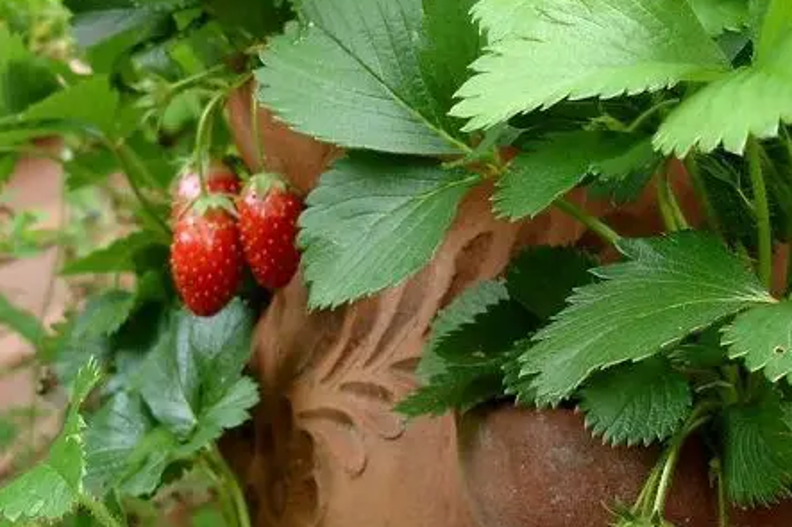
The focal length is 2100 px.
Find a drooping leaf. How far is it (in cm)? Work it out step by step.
Position in the image: (640, 309)
Endpoints: (524, 370), (737, 258)
Span in the image = sqrt((737 - 524)^2 + (370 - 258)^2) = 241 px
Physical span: about 5.2 cm
Depth = focal length * physical span / span in the image = 2100 * 5.2 / 241 = 45.3 cm
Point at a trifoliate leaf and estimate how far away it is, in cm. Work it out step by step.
Position in the image: (590, 47)
Endpoints: (462, 90), (694, 15)
Span in the image = sqrt((694 - 462)^2 + (90 - 15)^2) = 244 px
Physical span: about 5.0 cm
Depth = focal length * physical span / span in the image = 2100 * 5.0 / 244 = 43.0 cm
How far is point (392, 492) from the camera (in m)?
0.573
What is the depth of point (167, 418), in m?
0.628
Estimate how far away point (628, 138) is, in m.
0.472
